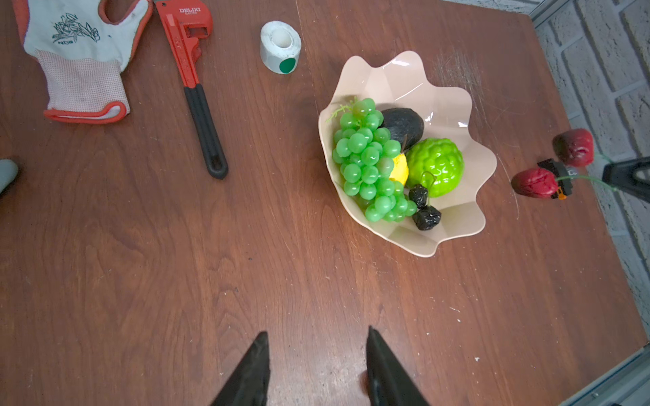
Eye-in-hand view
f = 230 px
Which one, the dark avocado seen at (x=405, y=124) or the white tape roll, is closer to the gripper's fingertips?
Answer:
dark avocado
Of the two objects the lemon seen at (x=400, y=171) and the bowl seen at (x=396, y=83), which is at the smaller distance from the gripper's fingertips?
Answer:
lemon
